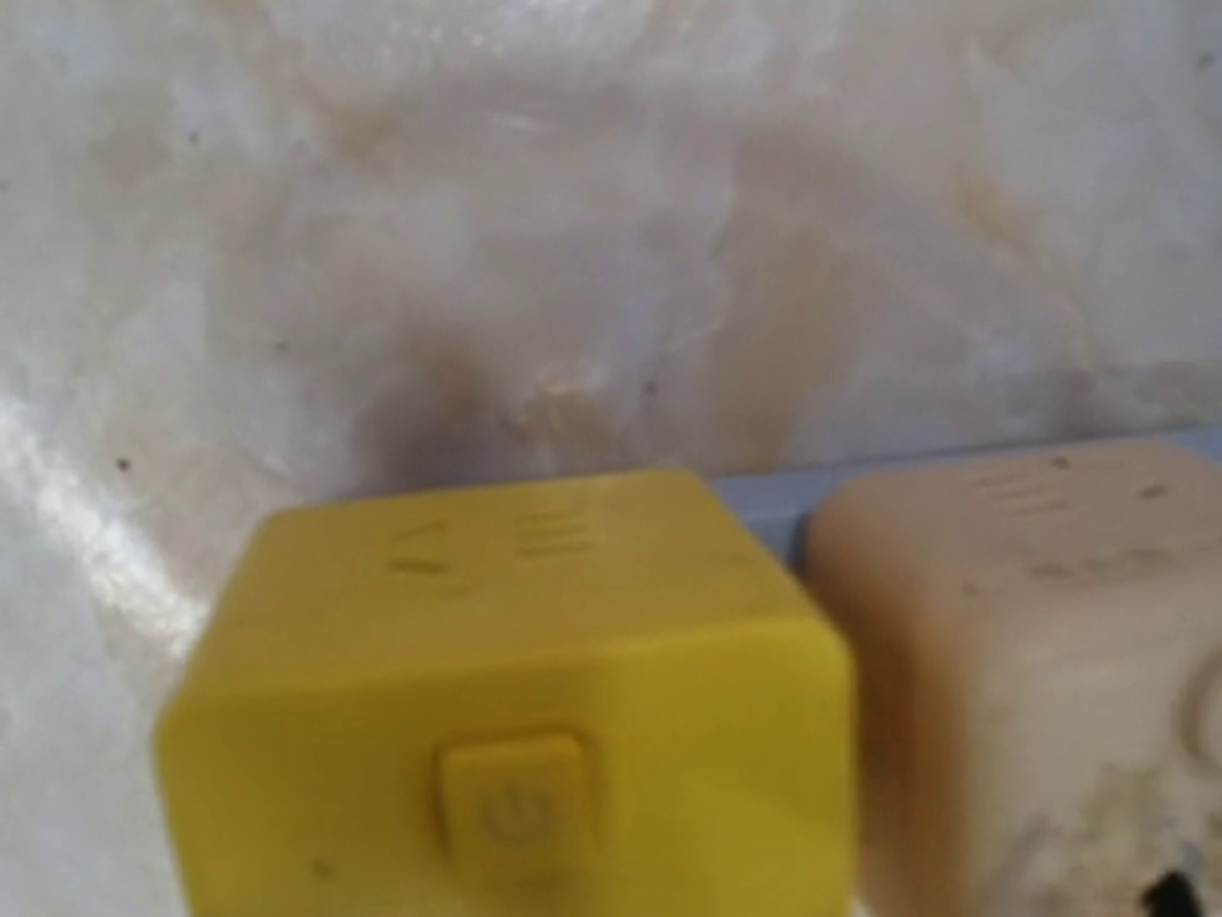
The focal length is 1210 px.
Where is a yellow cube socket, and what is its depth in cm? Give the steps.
Location: (530, 724)
Endpoints: (161, 718), (849, 718)
Size in the image = 849 - 161 = 688 px
True size ~ 5.7 cm
Distance = focal length * true size / size in the image = 1210 * 5.7 / 688 = 10.0 cm
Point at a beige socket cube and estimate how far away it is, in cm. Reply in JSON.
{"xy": [1140, 660], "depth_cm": 10.6}
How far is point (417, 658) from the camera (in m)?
0.096
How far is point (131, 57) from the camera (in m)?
0.160
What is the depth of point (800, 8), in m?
0.174
